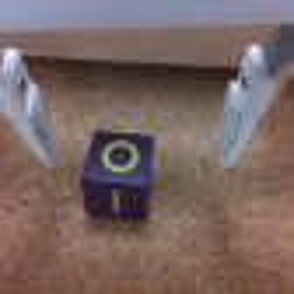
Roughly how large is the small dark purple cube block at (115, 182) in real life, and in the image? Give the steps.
Physical size ≈ 4.4 cm
Endpoints: (112, 214), (120, 133)
Size in pixels = √((120 - 112)² + (214 - 133)²) = 81 px
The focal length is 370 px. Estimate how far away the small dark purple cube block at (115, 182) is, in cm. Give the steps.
Depth = focal length × physical size / size in pixels = 370 × 4.4 / 81 = 20.1 cm
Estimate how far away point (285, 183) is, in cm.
23.1
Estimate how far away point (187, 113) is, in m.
0.272
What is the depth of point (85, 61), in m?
0.311
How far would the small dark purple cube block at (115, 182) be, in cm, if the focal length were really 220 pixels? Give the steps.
Depth = focal length × physical size / size in pixels = 220 × 4.4 / 81 = 12.0 cm
